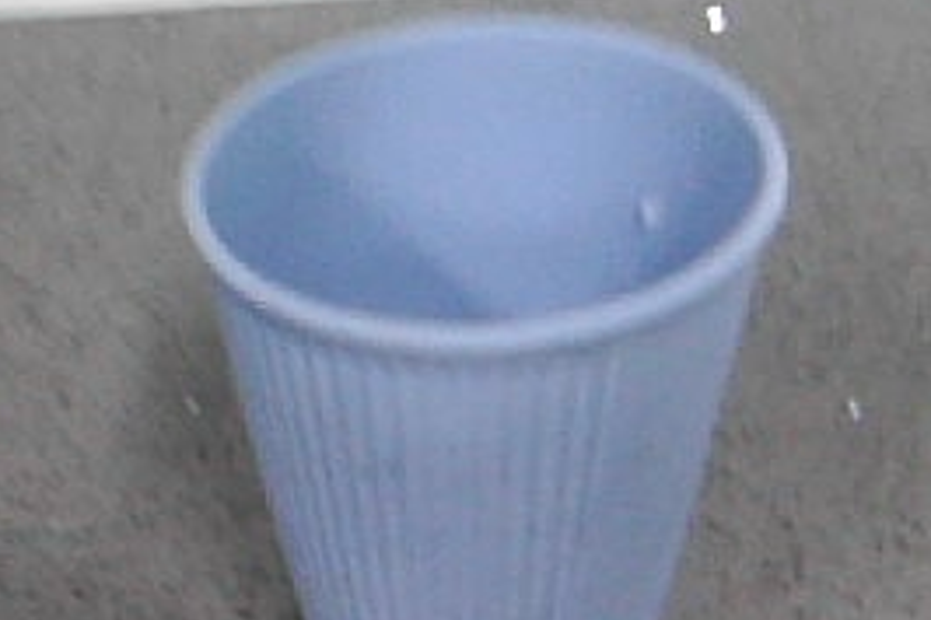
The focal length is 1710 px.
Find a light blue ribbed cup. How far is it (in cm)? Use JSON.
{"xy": [484, 411], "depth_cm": 21.2}
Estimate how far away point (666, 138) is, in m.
0.255
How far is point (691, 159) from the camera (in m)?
0.252
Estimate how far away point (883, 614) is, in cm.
30.8
